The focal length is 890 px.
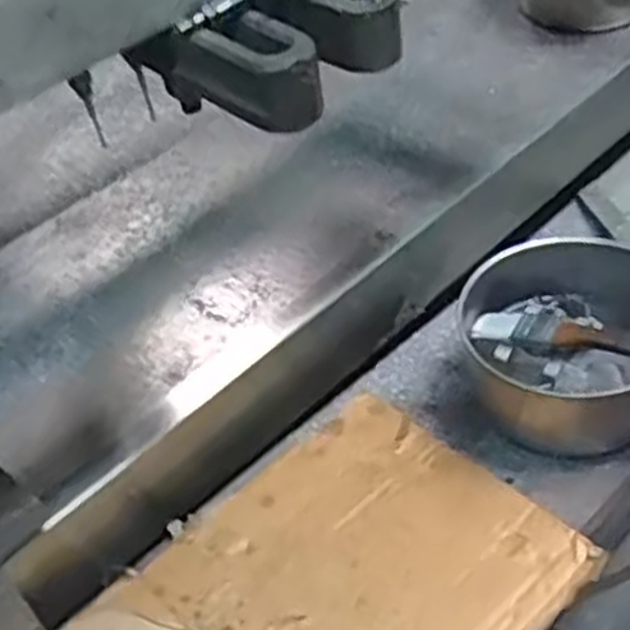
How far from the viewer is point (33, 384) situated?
0.61 meters

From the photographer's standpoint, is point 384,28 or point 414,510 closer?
point 384,28

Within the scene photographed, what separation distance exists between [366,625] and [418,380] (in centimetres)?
20.2

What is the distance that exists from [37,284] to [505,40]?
1.553 ft

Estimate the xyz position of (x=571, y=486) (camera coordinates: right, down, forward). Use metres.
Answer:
(0.166, 0.110, 0.556)

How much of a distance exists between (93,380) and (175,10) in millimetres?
309

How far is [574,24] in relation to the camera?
2.850ft

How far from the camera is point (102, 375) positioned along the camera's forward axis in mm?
612

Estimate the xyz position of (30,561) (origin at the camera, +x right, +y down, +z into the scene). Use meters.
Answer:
(-0.178, 0.156, 0.570)

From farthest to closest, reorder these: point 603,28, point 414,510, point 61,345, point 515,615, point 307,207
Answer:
1. point 603,28
2. point 307,207
3. point 61,345
4. point 414,510
5. point 515,615

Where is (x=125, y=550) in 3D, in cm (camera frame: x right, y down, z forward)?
(-12.4, 15.5, 59.0)

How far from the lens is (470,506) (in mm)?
546

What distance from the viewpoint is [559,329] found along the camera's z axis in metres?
0.56

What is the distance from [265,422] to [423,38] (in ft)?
1.37

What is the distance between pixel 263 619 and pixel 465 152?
1.356 ft

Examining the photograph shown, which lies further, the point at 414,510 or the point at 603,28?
the point at 603,28

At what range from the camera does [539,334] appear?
56.9 cm

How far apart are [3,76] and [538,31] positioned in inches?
25.53

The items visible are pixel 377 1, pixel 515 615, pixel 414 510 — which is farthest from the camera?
pixel 414 510

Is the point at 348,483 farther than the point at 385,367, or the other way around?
the point at 385,367

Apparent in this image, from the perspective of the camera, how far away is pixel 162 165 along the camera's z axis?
774 millimetres

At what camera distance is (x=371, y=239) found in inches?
26.94

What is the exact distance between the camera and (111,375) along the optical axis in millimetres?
610
